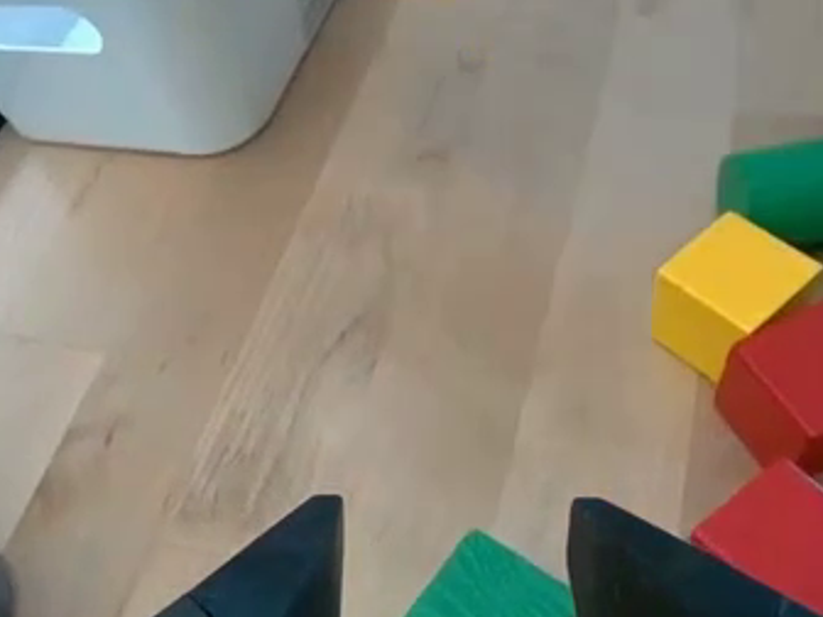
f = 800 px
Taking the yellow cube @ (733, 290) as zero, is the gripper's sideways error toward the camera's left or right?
Left.
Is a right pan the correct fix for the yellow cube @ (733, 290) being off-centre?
Yes.
